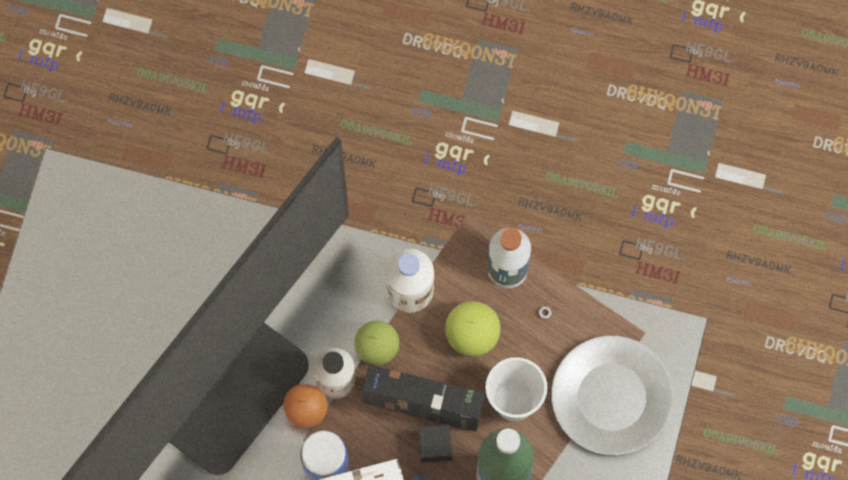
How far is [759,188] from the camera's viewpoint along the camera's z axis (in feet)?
15.574

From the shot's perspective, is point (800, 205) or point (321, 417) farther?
point (800, 205)

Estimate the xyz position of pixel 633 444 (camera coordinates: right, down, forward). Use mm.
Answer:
(298, 290, 3948)

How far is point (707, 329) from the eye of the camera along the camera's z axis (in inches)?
184.37

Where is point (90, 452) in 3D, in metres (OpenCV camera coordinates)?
(-0.421, 0.268, 3.511)

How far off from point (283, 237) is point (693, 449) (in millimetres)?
1191

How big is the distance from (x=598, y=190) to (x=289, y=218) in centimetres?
120.2

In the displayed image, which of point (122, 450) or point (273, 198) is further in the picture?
point (273, 198)

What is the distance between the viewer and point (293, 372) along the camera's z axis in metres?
3.982

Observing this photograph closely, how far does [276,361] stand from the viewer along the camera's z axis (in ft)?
13.078

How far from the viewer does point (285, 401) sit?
3937 mm

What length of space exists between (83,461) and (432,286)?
671 millimetres

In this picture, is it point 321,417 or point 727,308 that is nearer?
point 321,417

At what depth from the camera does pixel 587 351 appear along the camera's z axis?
3984mm

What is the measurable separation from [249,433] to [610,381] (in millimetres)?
521

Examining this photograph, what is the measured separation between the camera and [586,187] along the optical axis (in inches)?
186.93

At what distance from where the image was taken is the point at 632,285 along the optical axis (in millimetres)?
4703
